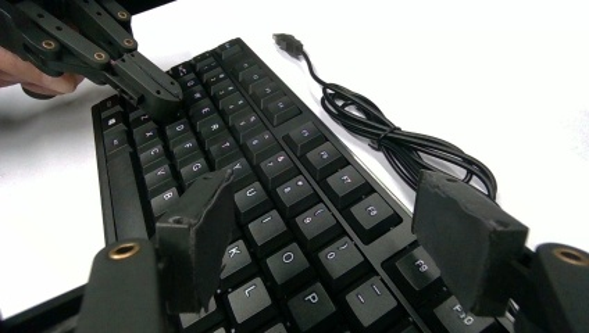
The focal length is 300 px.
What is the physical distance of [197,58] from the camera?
23.6 cm

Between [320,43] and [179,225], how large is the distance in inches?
9.15

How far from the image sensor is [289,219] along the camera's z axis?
0.447ft

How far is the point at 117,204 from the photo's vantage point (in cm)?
16.0

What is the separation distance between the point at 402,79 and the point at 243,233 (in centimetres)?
15.2

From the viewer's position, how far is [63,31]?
16.7cm

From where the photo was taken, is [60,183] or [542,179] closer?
[542,179]

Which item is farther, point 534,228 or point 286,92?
point 286,92

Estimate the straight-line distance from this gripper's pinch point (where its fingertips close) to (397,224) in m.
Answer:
0.04

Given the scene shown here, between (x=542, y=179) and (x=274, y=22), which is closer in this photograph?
(x=542, y=179)

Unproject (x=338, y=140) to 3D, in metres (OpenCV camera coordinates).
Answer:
(0.023, -0.013, 0.158)

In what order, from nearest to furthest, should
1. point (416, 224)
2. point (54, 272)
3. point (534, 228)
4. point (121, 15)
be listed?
point (416, 224), point (534, 228), point (54, 272), point (121, 15)

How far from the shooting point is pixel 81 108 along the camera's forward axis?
0.830ft

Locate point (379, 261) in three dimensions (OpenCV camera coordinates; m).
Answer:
(0.033, 0.037, 0.116)

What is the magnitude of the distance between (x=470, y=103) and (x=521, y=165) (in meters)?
0.05

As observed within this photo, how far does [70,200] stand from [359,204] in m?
0.18

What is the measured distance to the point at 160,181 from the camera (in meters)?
0.16

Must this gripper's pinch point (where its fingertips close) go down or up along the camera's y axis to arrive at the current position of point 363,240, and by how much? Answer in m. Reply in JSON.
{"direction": "down", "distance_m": 0.024}

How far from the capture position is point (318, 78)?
0.21 m

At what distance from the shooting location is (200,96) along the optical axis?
0.20 meters

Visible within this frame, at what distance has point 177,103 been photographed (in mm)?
186

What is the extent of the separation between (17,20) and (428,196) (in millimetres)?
216

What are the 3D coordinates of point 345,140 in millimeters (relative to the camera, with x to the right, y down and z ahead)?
(31, -16, 184)

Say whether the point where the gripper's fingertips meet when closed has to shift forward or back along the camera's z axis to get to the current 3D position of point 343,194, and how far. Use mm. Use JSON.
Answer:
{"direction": "forward", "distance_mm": 21}

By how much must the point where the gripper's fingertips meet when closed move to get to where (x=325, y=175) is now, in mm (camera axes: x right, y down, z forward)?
(6, -2, 34)

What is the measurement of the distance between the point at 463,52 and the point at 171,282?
24.1 centimetres

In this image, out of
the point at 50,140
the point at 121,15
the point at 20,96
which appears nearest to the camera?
the point at 121,15
